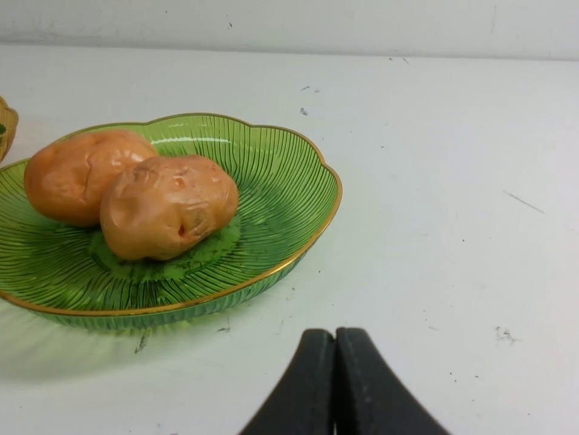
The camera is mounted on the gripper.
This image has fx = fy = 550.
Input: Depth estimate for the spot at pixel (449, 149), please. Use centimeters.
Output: The depth is 50.0 centimeters.
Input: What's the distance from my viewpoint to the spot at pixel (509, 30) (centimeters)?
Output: That's 68.3 centimeters.
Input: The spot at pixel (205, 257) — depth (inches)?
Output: 14.7 inches from the camera.
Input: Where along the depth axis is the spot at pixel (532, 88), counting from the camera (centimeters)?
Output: Looks like 61.8 centimeters.
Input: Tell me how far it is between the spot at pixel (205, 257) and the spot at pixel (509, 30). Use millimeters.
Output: Close to 526 millimeters.
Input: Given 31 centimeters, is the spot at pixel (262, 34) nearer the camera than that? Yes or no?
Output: No
